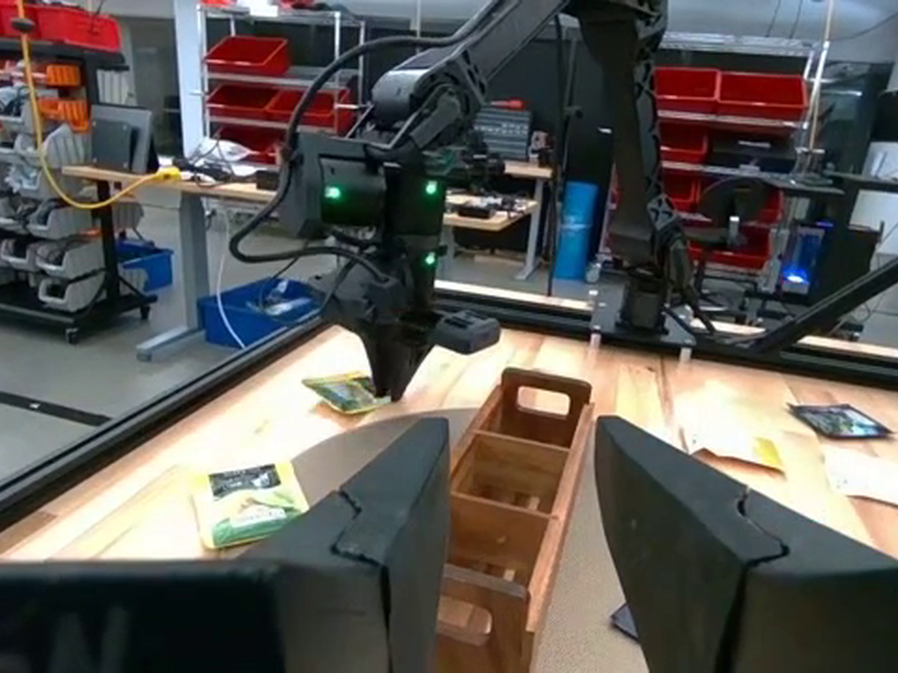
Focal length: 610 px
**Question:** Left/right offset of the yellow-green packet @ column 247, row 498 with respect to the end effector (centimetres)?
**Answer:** Left 15.4 centimetres.

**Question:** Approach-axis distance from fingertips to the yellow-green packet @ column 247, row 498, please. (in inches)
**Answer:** Approx. 9.2 inches.

